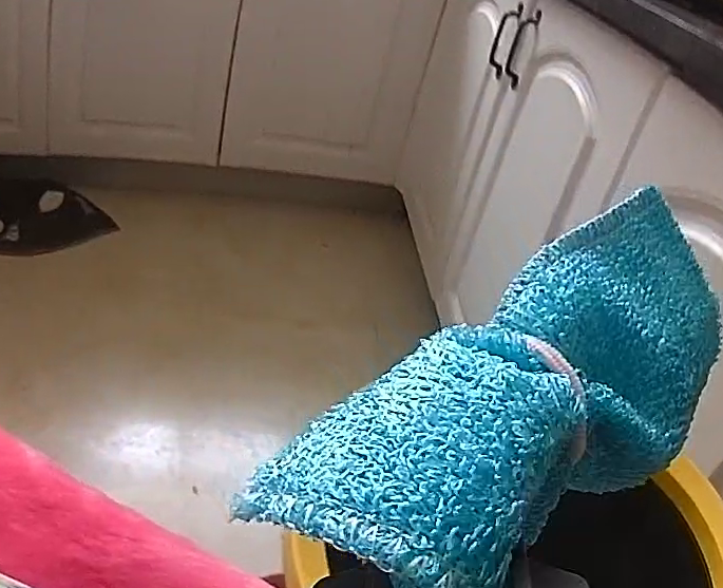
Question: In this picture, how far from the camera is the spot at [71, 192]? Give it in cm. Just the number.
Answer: 141.7

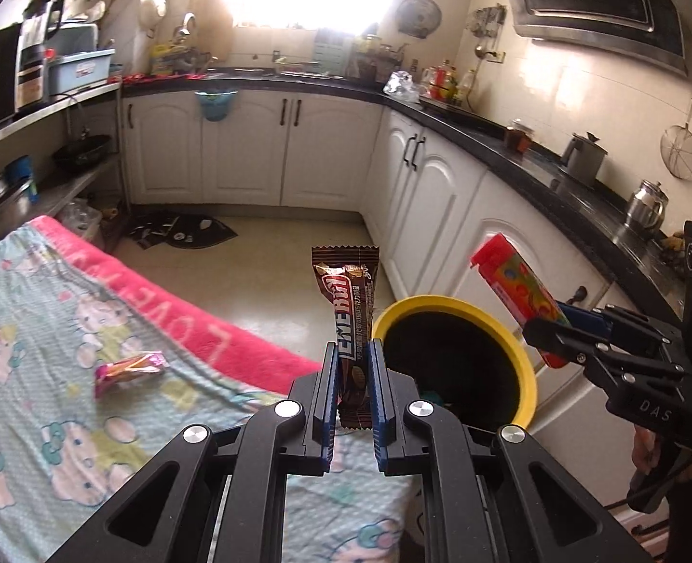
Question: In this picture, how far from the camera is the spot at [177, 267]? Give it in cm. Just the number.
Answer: 114.5

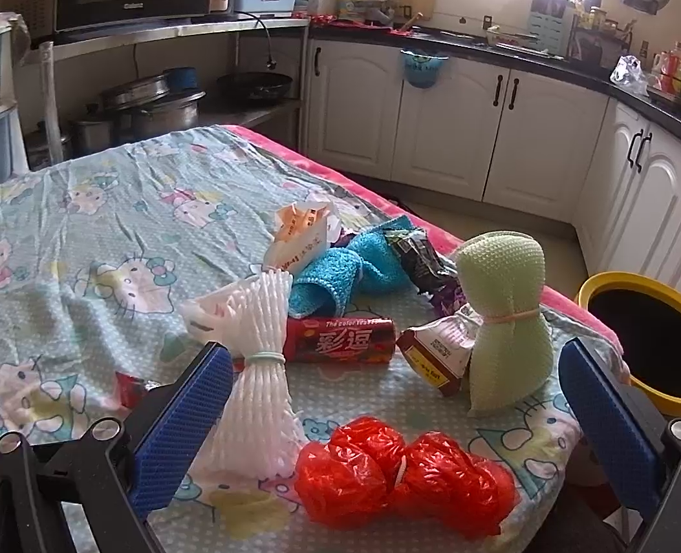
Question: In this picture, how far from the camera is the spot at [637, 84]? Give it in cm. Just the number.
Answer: 108.9

